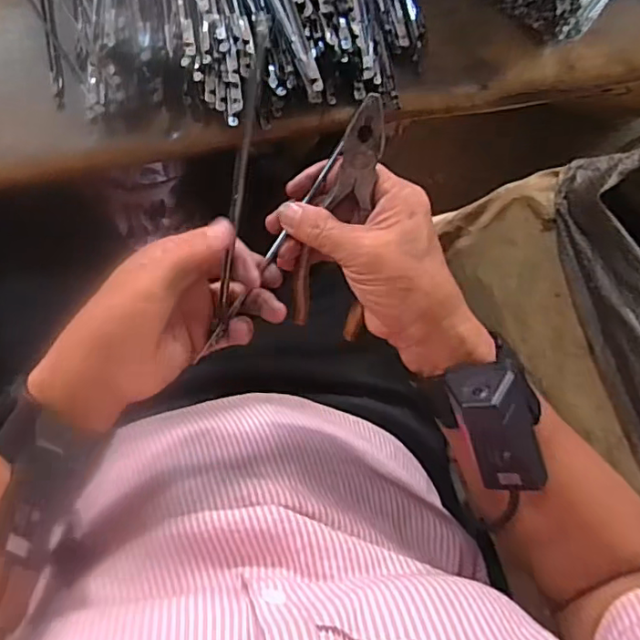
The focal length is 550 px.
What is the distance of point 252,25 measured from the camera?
352 millimetres

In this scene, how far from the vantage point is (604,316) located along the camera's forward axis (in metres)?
0.58

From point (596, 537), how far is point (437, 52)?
347 mm

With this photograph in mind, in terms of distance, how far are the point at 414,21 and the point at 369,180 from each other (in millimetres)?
197

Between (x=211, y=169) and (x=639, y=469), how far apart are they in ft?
2.12

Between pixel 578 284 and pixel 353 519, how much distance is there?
1.209 feet

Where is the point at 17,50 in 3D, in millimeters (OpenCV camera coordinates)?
(-240, -213, 373)

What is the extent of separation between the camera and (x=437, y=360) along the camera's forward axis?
339mm

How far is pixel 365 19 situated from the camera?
0.40m

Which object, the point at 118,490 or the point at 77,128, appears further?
the point at 77,128

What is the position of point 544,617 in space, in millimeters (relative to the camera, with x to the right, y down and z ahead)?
(128, 172, 411)

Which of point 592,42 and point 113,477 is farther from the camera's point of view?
point 592,42

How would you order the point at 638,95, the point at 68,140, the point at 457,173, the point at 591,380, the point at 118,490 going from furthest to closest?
the point at 457,173 → the point at 638,95 → the point at 591,380 → the point at 68,140 → the point at 118,490

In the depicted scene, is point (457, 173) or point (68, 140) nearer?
point (68, 140)

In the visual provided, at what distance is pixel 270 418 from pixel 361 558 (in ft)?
0.38

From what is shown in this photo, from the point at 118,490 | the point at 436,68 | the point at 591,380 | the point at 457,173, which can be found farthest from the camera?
the point at 457,173

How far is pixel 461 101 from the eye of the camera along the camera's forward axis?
1.495ft

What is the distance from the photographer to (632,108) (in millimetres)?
954

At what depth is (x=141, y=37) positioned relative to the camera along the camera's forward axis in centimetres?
34.8

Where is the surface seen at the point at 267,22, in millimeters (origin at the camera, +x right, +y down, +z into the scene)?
(-36, -210, 356)

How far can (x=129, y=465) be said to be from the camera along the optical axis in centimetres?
36.1

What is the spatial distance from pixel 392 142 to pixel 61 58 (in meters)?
0.81

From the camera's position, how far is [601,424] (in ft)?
2.12
